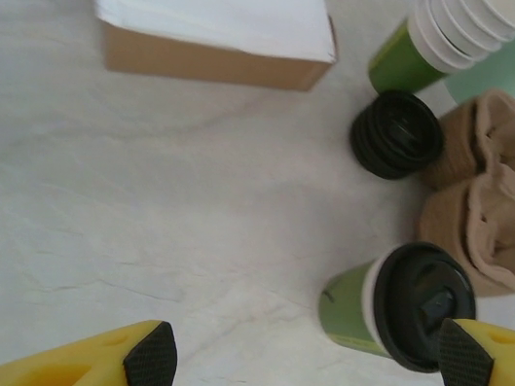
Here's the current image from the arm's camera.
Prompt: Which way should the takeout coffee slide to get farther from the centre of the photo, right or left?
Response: Right

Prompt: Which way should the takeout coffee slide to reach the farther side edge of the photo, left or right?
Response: Left

